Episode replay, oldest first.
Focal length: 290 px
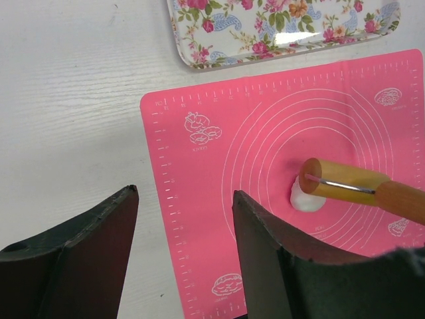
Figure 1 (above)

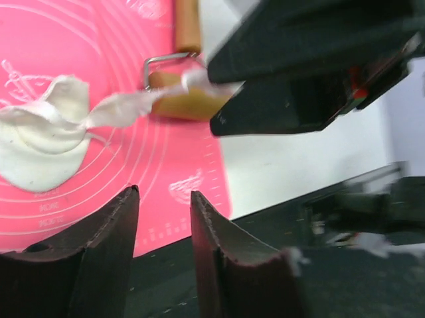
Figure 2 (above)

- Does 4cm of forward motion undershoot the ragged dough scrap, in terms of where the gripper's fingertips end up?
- Yes
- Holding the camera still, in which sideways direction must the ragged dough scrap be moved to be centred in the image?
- Right
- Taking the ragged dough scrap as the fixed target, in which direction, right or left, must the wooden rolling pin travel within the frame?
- Left
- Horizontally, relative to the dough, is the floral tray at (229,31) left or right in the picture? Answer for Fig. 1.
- Left
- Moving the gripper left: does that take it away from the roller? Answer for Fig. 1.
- Yes
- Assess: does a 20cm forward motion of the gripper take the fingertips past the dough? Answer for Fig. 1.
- Yes
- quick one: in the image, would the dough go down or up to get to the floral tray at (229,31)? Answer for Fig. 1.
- Up
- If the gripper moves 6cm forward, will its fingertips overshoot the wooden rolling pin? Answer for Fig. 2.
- No
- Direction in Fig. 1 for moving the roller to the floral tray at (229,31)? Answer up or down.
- Up
